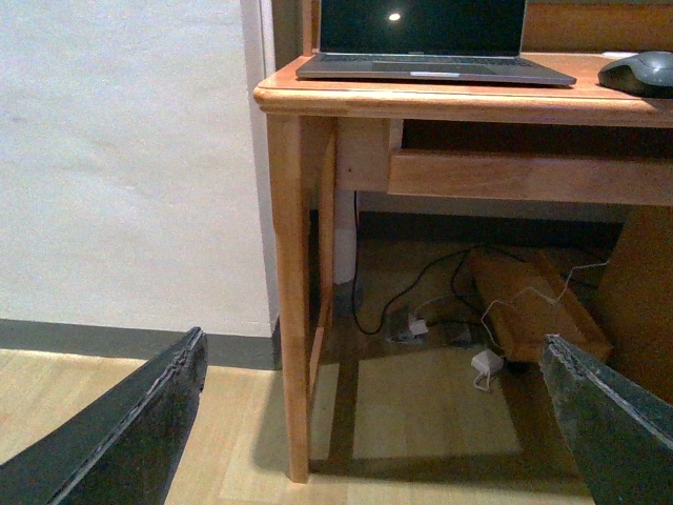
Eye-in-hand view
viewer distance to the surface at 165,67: 690 mm.
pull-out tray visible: Yes.
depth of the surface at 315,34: 641 mm.
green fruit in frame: No.
